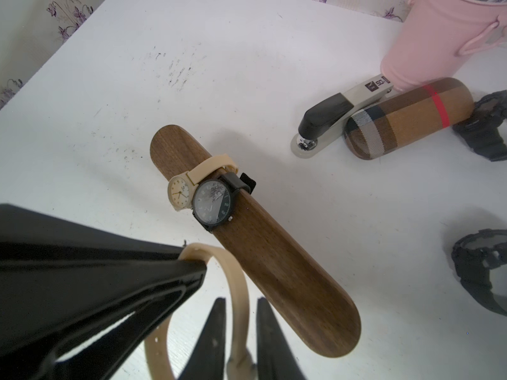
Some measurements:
[request] in this photo, which way does the plaid case at <435, 106> have to slide to end up at the black-dialled watch at <213, 202>: right or left?
[reply] left
[request] The plaid case at <435, 106> is fixed in place; which horizontal direction should the stapler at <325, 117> be shifted to reach it?
[reply] right
[request] Toward the black-dialled watch at <213, 202>, how far does the cream watch at <183, 184> need to go in each camera direction: left/right, up/down, forward/back? (Unit: m)
[reply] right: 0.030 metres, down: 0.016 metres, back: 0.009 metres
[request] With respect to the black-dialled watch at <213, 202>, does the plaid case at <435, 106> appear down or up in the frame?
[reply] up
